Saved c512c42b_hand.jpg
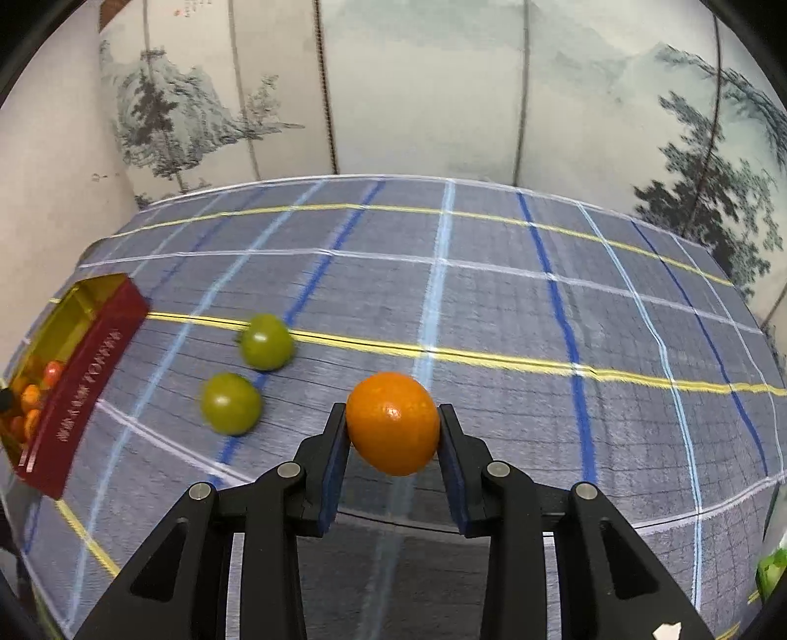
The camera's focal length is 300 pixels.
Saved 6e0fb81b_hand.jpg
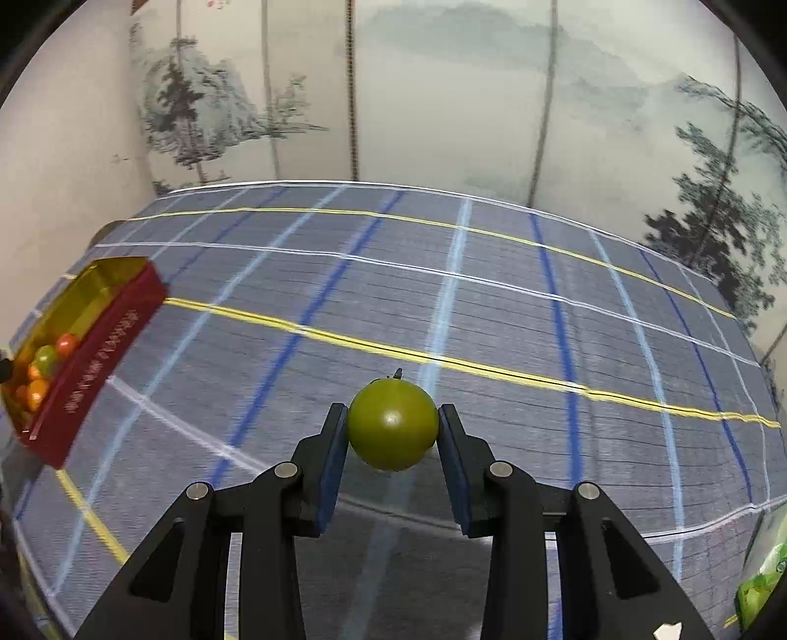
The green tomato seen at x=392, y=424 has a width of 0.034 m.
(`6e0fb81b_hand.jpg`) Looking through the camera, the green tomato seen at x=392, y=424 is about 0.099 m away.
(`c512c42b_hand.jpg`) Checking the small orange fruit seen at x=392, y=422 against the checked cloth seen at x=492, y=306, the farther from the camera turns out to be the checked cloth.
